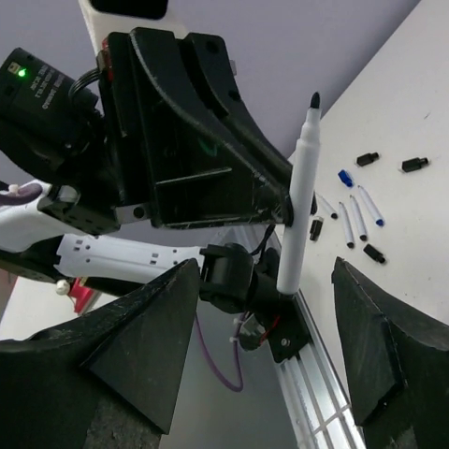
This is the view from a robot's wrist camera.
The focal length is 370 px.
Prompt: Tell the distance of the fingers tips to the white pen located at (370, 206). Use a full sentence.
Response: Measured from the fingertips, the white pen located at (370, 206) is 406 mm away.

